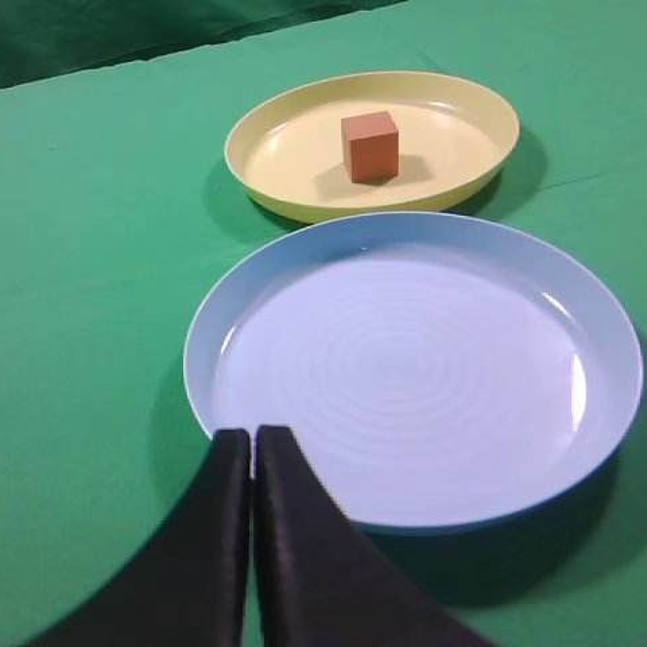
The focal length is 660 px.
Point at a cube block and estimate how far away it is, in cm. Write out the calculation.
Pixel: (370, 146)
Opposite edges: (368, 114), (375, 183)
Size in pixels = √((375 - 368)² + (183 - 114)²) = 69 px
Physical size ≈ 4.8 cm
Distance from the camera = focal length · physical size / size in pixels = 660 · 4.8 / 69 = 45.9 cm
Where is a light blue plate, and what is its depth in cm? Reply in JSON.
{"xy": [566, 445], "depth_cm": 27.0}
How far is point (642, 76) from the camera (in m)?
0.511
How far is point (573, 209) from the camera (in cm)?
39.8
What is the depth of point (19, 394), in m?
0.347
